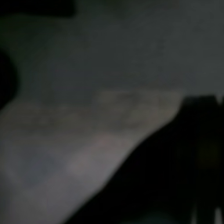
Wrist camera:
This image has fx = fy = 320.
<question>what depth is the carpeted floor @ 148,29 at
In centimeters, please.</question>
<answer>Roughly 64.8 cm.</answer>
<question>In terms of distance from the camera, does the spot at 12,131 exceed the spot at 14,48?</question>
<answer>Yes.</answer>
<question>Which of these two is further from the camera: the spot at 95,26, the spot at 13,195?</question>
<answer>The spot at 13,195.</answer>
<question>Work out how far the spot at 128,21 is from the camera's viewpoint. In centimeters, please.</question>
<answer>Roughly 65.1 cm.</answer>
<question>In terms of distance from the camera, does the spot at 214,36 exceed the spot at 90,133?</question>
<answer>No.</answer>
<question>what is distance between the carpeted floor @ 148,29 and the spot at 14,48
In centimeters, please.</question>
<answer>Roughly 29.9 cm.</answer>
